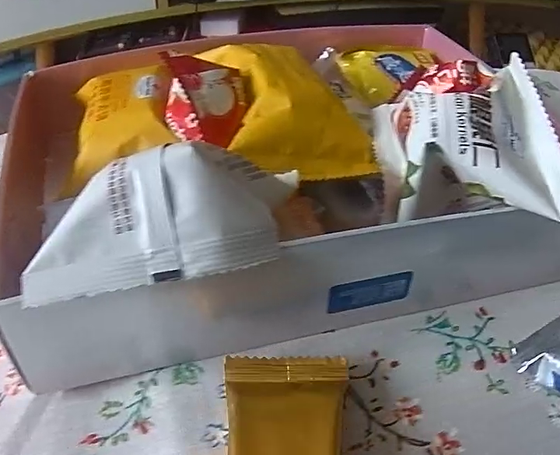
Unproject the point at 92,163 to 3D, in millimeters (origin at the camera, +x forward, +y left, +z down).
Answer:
(247, 82, -30)

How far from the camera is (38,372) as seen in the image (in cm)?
18.3

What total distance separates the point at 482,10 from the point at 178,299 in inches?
44.85

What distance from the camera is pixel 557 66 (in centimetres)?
121.4

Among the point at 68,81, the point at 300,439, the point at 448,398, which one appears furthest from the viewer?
the point at 68,81

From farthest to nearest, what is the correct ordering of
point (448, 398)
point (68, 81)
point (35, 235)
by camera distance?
point (68, 81)
point (35, 235)
point (448, 398)

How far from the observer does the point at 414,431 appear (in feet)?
0.585

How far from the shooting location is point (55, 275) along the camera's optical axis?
0.530 feet

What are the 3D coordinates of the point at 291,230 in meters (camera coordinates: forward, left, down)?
(0.221, -0.004, 0.001)

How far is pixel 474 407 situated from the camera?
185mm

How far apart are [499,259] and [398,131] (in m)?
0.063

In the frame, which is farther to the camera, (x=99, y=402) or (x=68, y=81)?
(x=68, y=81)

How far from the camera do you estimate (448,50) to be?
0.343 metres

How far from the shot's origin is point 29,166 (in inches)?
10.47

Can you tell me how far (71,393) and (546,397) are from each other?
173 millimetres

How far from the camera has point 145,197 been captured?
6.50 inches

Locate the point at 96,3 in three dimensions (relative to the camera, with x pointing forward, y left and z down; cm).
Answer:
(89.6, 30.2, -38.8)

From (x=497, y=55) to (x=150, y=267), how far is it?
0.997m

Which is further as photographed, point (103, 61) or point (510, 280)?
point (103, 61)

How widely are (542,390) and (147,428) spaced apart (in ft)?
0.465

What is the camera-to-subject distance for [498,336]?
211 mm

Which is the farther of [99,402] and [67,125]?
[67,125]
